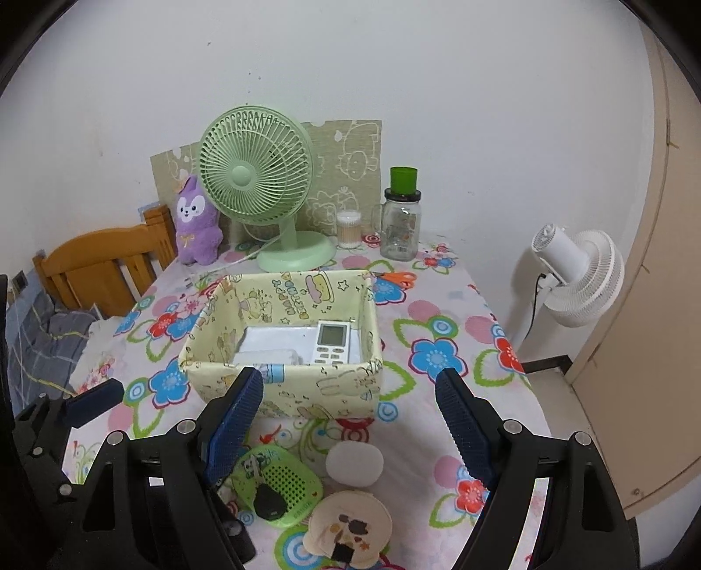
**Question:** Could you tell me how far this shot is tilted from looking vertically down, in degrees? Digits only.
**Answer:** 56

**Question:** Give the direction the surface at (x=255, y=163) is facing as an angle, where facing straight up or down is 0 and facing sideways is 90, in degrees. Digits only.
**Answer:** 90

